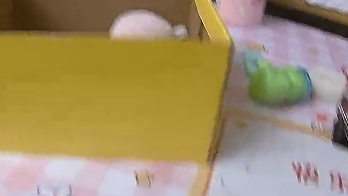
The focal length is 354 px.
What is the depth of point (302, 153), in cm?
33.2
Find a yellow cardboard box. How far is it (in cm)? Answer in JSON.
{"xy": [85, 97], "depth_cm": 27.1}
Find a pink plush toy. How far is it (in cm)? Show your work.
Pixel: (141, 26)
Edges: (111, 24), (170, 24)
Span in pixels = 170 - 111 = 59 px
Real span ≈ 6.7 cm
Depth = focal length × real span / span in pixels = 354 × 6.7 / 59 = 40.2 cm
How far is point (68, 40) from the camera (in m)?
0.240
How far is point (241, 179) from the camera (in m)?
0.302
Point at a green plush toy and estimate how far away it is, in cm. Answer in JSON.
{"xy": [277, 85], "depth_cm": 36.5}
